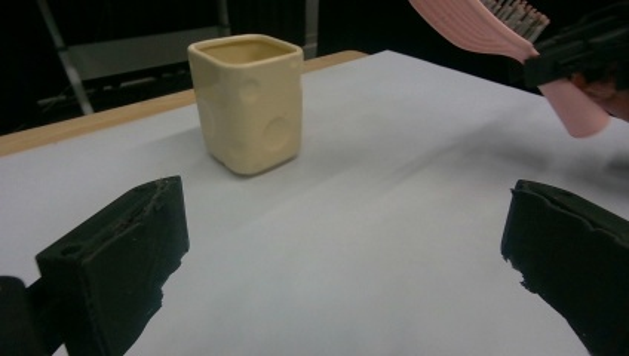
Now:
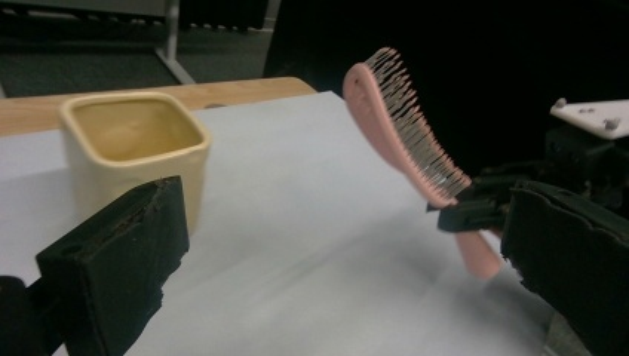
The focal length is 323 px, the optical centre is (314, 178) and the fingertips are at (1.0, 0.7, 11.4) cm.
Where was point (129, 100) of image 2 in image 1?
[234, 42]
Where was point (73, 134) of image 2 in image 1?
[205, 57]
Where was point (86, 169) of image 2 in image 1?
[217, 91]
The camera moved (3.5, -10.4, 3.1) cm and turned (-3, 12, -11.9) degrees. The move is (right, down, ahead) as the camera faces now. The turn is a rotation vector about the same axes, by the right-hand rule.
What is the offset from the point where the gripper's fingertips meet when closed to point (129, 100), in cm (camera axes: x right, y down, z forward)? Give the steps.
Same point in image 1: (234, 42)
Lens distortion: small
Corrected for the turn = (234, 42) rotated by (3, -12, 11.9) degrees = (190, -11)
Shift in y = -11 − 100 = -111 px
Pixels from centre = -11 − 178 = -189 px
Depth = (focal length × move down − pixels from centre × move ahead) / shift = (323 × (-10.4) − (-189) × 3.1) / (-111) = (-3359.2 − (-585.9)) / (-111) = -2773.3 / (-111) = 25.0 cm
Right of the camera = (x − centre x) × depth / focal length = (129 − 314) × 25.0 / 323 = -14.3 cm
Down from the camera = (y − centre y) × depth / focal length = (100 − 178) × 25.0 / 323 = -6.0 cm
From the fingertips = (right, down, depth) − fingertips = (-14.3, -6.0, 25.0) − (1.0, 0.7, 11.4) = (-15.3, -6.7, 13.6) cm
Between the fingers? no
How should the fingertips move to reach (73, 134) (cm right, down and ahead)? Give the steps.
Same point in image 1: (205, 57)
Lens distortion: small
Corrected for the turn = (205, 57) rotated by (3, -12, 11.9) degrees = (153, -5)
Shift in y = -5 − 134 = -139 px
Pixels from centre = -5 − 178 = -183 px
Depth = (focal length × move down − pixels from centre × move ahead) / shift = (323 × (-10.4) − (-183) × 3.1) / (-139) = (-3359.2 − (-567.3)) / (-139) = -2791.9 / (-139) = 20.1 cm
Right of the camera ≈ -15.2 cm
Down from the camera ≈ -2.8 cm
From the fingertips = (right, down, depth) − fingertips = (-15.2, -2.8, 20.1) − (1.0, 0.7, 11.4) = (-16.2, -3.5, 8.7) cm
Between the fingers? no
